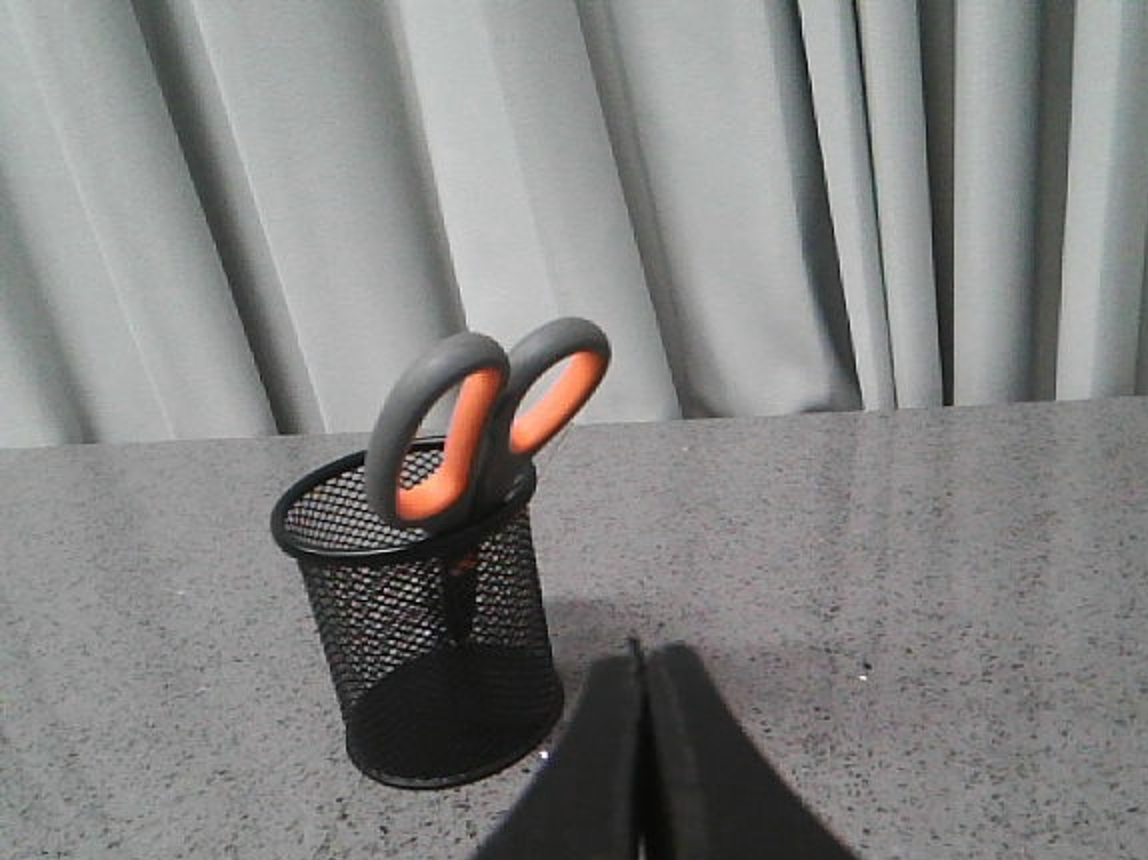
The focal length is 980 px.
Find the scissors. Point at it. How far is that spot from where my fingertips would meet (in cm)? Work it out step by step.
Where the fingertips would meet: at (653, 725), depth ~ 11.7 cm
Scissors: at (491, 441), depth ~ 28.1 cm
Forward = object depth - fingertip depth = 28.1 - 11.7 = 16.4 cm
Right of the fingertips ~ -4.6 cm
Down from the fingertips ~ -3.7 cm
Distance = sqrt(forward**2 + right**2 + down**2) = sqrt(16.4**2 + (-4.6)**2 + (-3.7)**2) = 17.4 cm
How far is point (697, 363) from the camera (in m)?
0.633
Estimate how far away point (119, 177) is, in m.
0.599
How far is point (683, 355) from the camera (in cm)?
63.1
